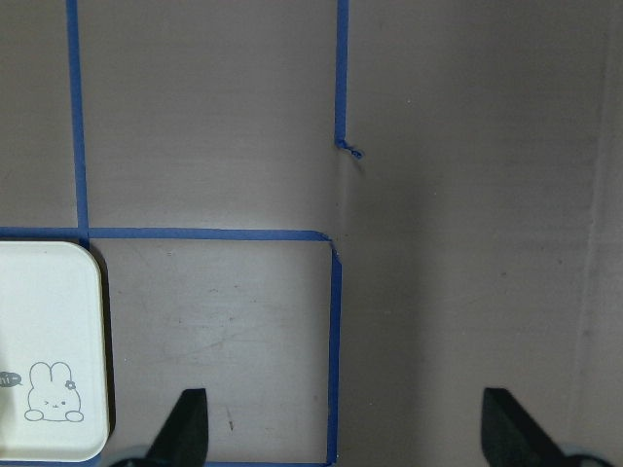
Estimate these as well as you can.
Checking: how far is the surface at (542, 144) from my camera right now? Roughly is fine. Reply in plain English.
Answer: In camera coordinates, the surface at (542, 144) has a depth of 0.41 metres.
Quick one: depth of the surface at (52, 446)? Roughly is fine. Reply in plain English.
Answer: The surface at (52, 446) lies at roughly 0.45 metres from the camera.
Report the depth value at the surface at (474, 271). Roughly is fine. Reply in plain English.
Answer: Measured from the camera, the surface at (474, 271) is 0.43 metres away.
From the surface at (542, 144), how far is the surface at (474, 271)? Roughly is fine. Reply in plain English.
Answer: The distance of the surface at (542, 144) from the surface at (474, 271) is about 0.13 metres.
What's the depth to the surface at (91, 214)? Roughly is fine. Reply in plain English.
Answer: Relative to the camera, the surface at (91, 214) sits at a depth of 0.42 metres.
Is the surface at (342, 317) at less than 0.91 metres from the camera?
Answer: yes
